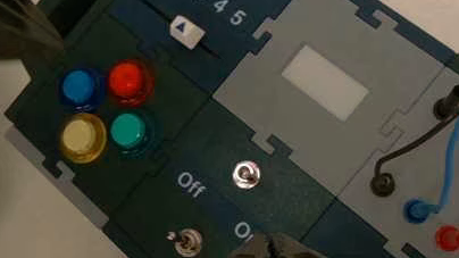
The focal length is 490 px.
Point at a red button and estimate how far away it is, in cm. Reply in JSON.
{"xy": [130, 76], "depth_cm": 30.6}
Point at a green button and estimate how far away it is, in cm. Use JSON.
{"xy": [130, 123], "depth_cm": 30.2}
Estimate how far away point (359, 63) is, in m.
0.290
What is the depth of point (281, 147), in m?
0.291
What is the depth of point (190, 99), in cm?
30.6
